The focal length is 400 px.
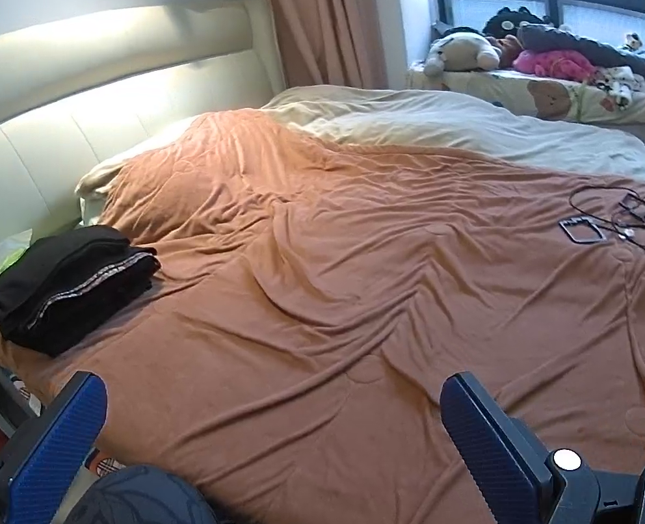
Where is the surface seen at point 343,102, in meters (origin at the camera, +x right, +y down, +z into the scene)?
(0.068, -0.451, 1.118)

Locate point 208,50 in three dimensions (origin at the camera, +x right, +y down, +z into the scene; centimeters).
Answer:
(-45.2, -88.5, 151.8)

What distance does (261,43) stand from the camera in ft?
6.135

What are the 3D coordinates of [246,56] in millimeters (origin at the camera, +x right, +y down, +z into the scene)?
(-326, -949, 1719)

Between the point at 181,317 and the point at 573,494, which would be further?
the point at 181,317

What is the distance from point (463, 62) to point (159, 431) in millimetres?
1376

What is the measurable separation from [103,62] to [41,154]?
385mm

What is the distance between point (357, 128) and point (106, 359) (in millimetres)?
763

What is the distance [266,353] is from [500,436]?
391mm

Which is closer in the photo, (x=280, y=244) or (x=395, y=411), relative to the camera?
(x=395, y=411)

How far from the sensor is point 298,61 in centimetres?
190.6

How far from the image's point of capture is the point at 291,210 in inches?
28.82

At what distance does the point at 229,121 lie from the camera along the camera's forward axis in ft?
3.315

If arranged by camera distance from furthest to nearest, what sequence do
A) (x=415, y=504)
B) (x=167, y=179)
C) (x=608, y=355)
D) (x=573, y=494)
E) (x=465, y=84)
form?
(x=465, y=84)
(x=167, y=179)
(x=608, y=355)
(x=415, y=504)
(x=573, y=494)

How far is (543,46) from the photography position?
120.9 cm

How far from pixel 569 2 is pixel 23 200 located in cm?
248.9

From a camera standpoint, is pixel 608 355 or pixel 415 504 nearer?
pixel 415 504

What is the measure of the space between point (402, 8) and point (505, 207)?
1493 mm

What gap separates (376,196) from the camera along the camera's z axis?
0.748 m

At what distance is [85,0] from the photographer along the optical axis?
1.006 meters

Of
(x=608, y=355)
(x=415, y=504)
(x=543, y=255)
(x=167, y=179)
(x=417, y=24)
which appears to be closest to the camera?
(x=415, y=504)

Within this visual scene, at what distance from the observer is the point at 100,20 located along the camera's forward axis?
103.5 cm

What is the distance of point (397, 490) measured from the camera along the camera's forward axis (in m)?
0.296
